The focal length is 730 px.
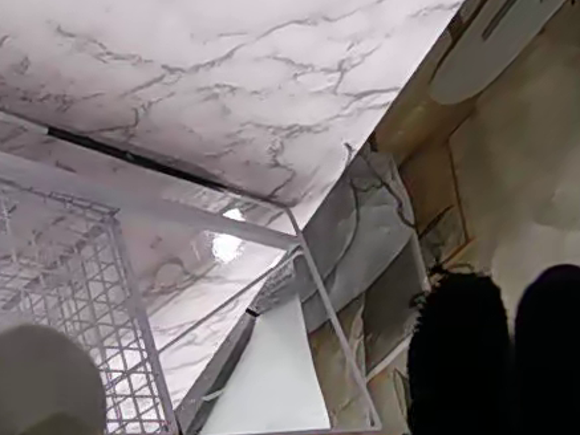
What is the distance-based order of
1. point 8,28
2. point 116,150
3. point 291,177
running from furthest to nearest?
1. point 291,177
2. point 116,150
3. point 8,28

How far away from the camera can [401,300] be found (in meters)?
0.852

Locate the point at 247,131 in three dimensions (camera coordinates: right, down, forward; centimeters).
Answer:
(-2.5, -5.0, 43.7)

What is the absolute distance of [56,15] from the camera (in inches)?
12.67

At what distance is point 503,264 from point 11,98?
19.51 inches

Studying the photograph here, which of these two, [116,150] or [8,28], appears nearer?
[8,28]

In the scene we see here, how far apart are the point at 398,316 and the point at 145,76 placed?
0.557m

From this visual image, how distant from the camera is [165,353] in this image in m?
0.664

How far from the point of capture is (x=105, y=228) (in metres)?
0.413

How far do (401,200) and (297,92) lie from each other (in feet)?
1.556

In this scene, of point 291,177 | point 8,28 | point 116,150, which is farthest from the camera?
point 291,177

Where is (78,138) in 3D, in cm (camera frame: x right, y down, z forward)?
(-11.3, -4.1, 39.2)

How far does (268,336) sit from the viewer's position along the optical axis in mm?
1168

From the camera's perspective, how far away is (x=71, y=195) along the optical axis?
38.2 centimetres

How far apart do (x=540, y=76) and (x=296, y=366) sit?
0.570 metres

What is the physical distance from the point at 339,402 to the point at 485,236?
1.156ft

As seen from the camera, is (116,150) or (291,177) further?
(291,177)

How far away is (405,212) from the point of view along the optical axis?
2.846 feet

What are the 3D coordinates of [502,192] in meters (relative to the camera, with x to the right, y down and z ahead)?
(0.208, -0.022, 0.716)

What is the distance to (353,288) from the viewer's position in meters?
0.961

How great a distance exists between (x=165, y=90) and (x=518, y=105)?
43.5cm

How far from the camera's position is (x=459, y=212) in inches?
30.33
